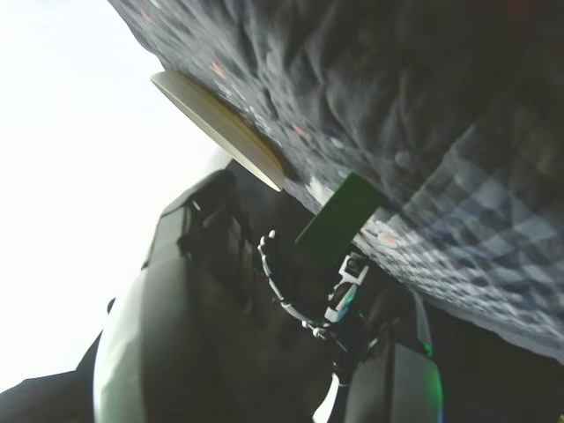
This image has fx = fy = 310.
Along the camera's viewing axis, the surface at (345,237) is 0.189 m out.
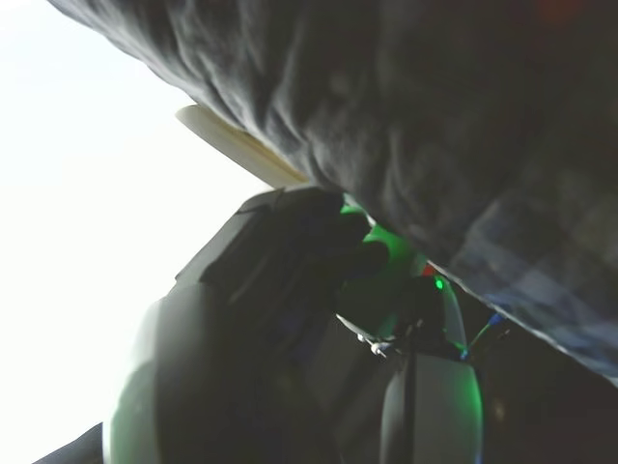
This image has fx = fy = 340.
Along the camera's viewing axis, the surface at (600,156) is 0.065 m out.
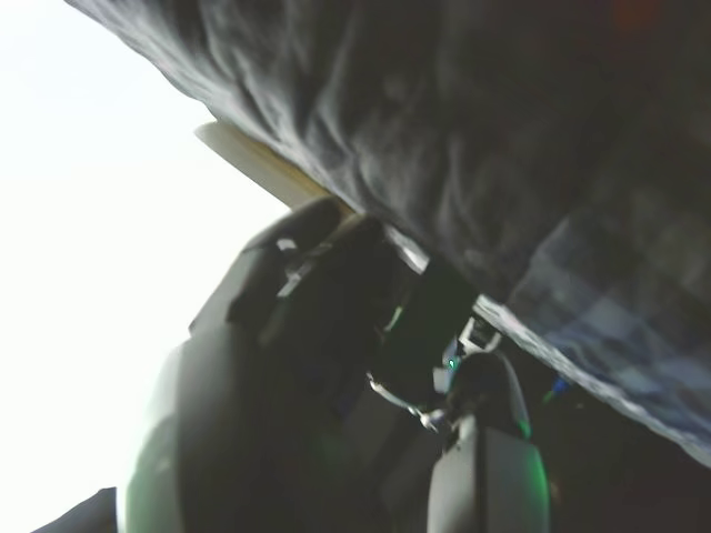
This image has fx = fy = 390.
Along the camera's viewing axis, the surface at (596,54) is 0.071 m out.
